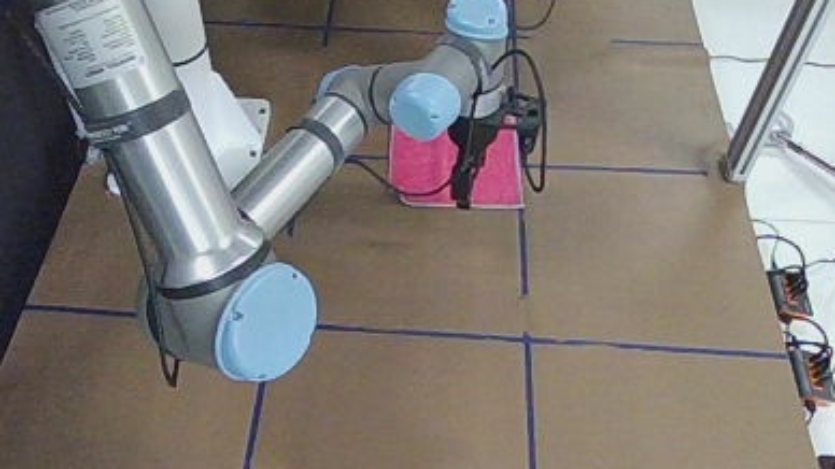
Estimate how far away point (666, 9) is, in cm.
176.8
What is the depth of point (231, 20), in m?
1.728
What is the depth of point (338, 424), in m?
1.148
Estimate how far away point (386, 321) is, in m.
1.260
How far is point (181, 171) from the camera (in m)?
0.690
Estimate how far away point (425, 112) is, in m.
0.933
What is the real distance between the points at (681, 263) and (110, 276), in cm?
94.8
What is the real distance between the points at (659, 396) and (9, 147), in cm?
114.5
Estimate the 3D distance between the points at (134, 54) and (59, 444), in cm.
66.7
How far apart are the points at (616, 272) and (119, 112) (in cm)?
90.5
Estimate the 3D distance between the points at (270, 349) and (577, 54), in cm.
123.0
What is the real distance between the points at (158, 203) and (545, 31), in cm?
127.3
